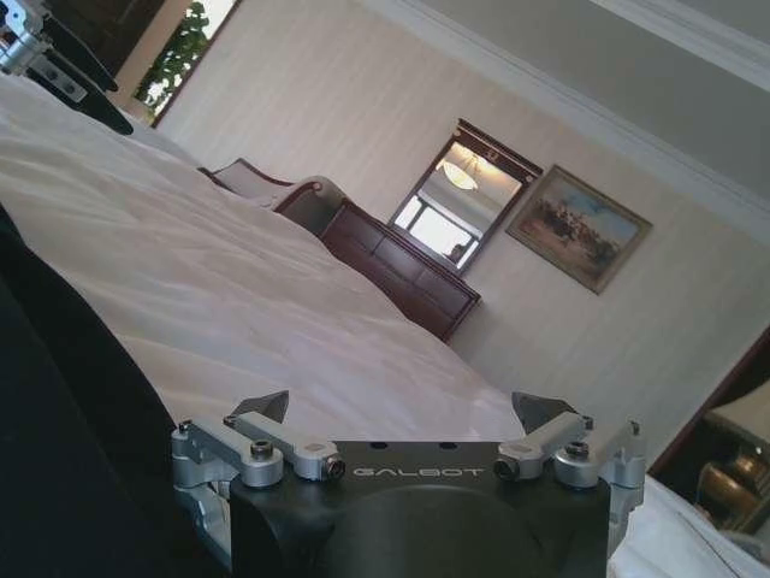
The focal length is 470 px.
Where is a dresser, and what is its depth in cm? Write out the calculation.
Position in the image: (428, 294)
Endpoints: (330, 223), (462, 318)
Size in the image = √((462 − 330)² + (318 − 223)²) = 163 px
Physical size ≈ 112.4 cm
Depth = focal length × physical size ÷ size in the image = 470 × 112.4 ÷ 163 = 324.1 cm
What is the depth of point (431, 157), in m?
3.656
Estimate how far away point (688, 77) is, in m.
2.560
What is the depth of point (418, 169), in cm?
367.6
